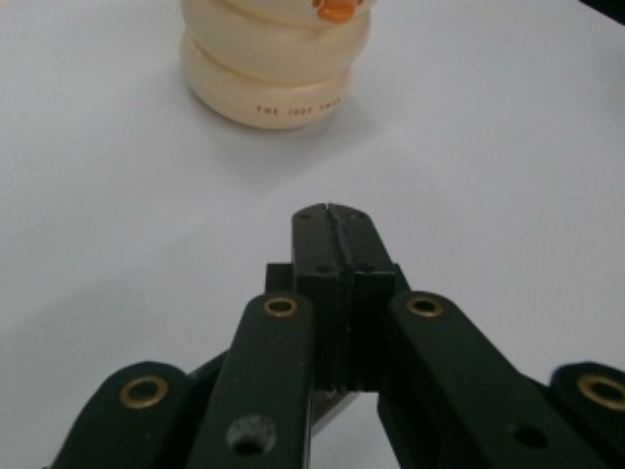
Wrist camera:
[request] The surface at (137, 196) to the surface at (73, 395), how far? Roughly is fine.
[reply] 9 cm or so.
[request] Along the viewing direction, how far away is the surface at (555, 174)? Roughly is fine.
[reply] Estimated at 29 cm.
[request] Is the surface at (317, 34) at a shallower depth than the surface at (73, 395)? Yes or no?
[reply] no
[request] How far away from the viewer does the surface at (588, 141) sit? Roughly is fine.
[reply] About 32 cm.
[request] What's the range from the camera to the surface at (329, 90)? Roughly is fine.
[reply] The surface at (329, 90) sits about 24 cm away.
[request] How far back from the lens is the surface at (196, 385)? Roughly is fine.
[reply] The surface at (196, 385) sits about 6 cm away.
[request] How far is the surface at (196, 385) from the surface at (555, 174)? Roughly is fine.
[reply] Looks like 30 cm.
